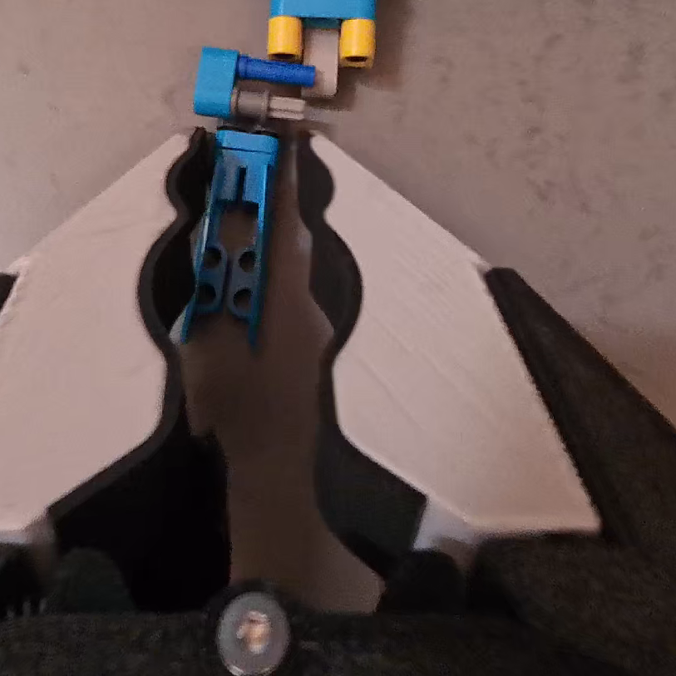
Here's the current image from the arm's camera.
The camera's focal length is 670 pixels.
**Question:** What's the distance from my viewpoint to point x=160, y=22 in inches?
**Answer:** roughly 5.7 inches

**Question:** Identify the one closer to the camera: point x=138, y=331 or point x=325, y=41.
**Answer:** point x=138, y=331

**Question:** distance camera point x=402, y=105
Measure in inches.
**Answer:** roughly 6.1 inches

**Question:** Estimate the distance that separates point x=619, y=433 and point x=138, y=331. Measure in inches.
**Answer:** roughly 2.2 inches

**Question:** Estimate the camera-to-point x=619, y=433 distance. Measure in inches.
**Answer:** roughly 3.1 inches

